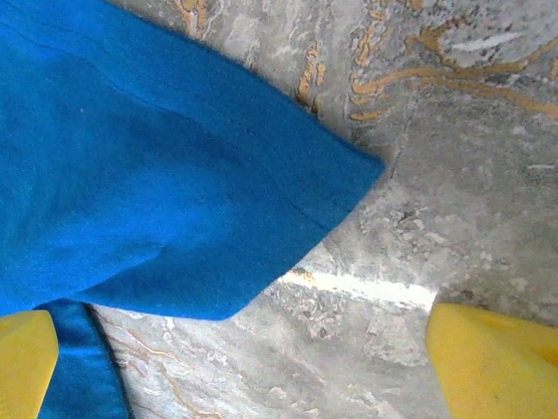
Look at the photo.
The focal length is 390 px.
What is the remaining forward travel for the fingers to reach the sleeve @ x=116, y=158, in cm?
That'd be 3.5 cm.
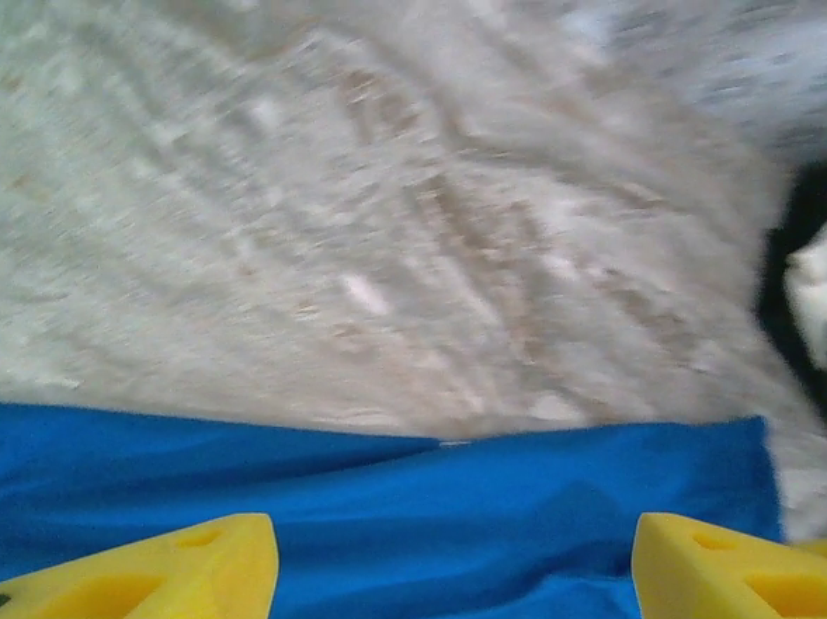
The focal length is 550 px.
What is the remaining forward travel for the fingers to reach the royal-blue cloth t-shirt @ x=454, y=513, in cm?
That'd be 17.4 cm.
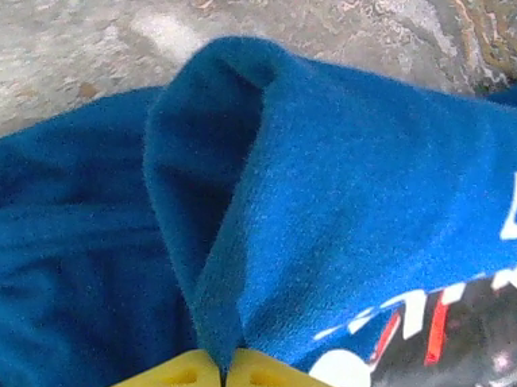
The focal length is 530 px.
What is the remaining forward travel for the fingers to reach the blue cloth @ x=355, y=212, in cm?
That'd be 2.2 cm.
